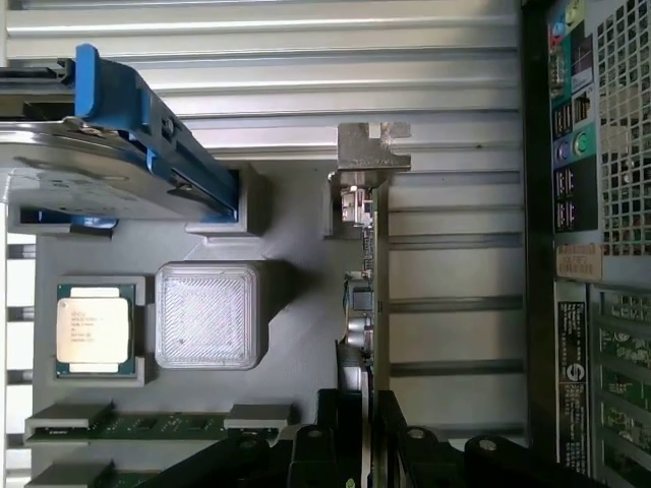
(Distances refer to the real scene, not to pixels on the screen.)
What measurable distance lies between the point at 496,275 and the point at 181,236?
0.198 meters

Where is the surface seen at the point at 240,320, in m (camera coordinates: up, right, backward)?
(-0.019, -0.022, -0.105)

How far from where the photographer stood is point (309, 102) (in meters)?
0.254

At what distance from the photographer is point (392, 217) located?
0.253m

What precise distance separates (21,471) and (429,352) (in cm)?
26.6

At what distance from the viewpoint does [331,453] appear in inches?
3.64

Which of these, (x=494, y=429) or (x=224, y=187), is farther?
(x=494, y=429)

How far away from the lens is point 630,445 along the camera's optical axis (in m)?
0.211

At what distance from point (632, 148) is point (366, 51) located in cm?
15.8

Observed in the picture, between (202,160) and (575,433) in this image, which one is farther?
(575,433)

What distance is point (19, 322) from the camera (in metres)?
0.251

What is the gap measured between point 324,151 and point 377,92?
2.01 inches

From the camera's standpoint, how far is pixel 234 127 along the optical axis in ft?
0.836

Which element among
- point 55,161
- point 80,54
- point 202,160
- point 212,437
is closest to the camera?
point 80,54

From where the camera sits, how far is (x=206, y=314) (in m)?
0.105

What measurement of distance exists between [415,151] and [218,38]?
147 mm

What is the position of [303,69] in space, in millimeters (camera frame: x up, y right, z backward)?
(115, -13, -255)

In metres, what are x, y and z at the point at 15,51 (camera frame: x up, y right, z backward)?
(0.128, -0.200, -0.257)

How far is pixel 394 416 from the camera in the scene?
11.8cm

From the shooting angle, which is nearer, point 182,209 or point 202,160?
point 202,160

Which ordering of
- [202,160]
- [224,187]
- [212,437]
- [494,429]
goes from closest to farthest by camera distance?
[202,160] < [224,187] < [212,437] < [494,429]

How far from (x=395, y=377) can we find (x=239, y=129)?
0.185 meters

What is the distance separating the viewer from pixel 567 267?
0.219 m
